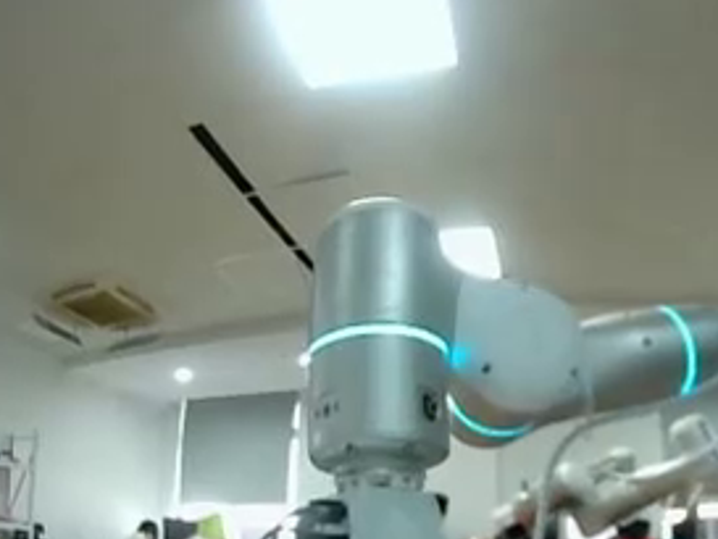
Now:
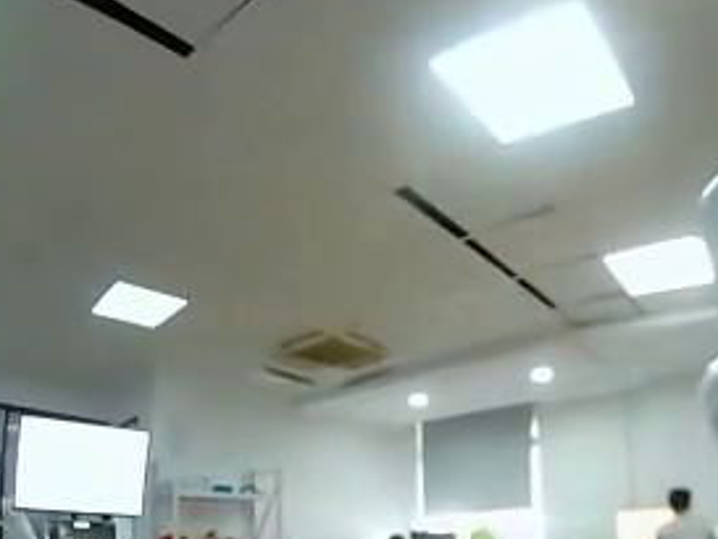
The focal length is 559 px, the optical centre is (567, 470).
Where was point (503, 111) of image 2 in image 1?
[319, 51]
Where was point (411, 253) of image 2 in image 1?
[193, 204]
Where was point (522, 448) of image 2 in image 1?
[282, 439]
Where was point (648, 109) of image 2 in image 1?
[468, 75]
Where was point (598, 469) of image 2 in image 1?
hidden
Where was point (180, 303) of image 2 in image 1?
out of view
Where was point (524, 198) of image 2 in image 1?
[319, 157]
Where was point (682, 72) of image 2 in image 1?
[518, 41]
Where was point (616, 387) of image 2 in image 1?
hidden
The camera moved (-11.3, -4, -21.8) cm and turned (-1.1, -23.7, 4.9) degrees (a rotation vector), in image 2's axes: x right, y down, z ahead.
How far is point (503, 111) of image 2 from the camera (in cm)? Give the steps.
In image 1: (319, 51)
Lens distortion: too large to triangulate
Depth ~ 181.7 cm
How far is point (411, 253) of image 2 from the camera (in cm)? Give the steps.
In image 1: (193, 204)
Lens distortion: too large to triangulate
Depth ~ 297.8 cm
